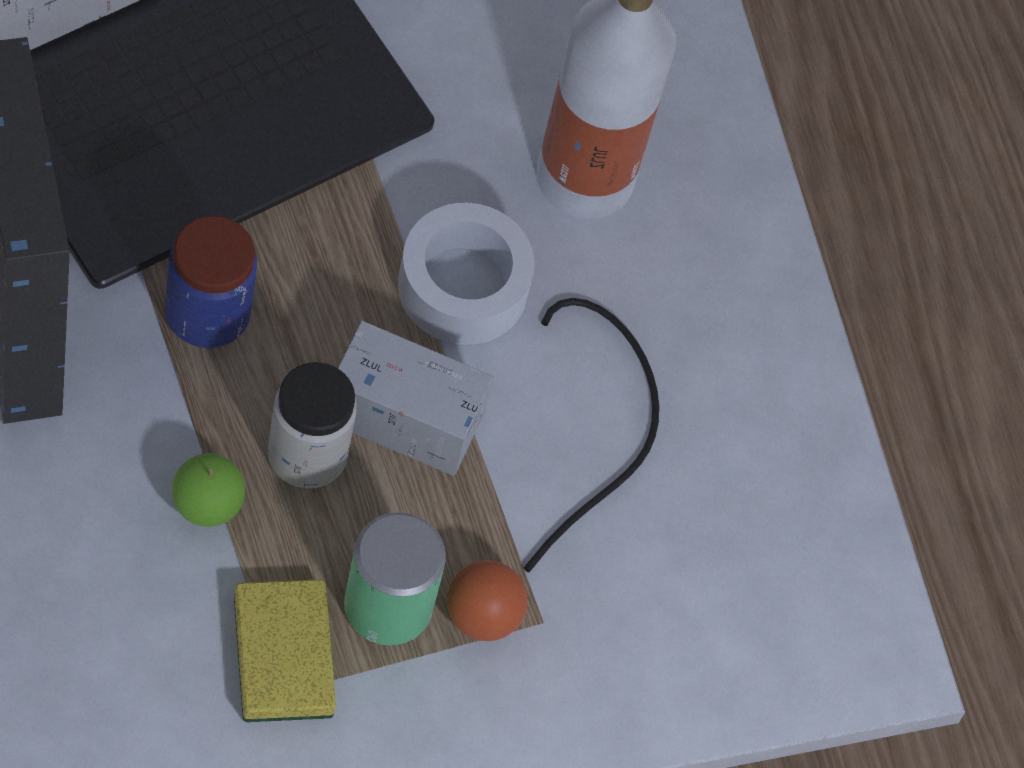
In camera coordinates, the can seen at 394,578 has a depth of 3.2 meters.
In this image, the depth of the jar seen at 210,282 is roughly 3.3 meters.
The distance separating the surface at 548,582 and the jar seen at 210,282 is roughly 0.4 meters.
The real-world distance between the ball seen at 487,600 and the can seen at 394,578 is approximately 0.1 meters.
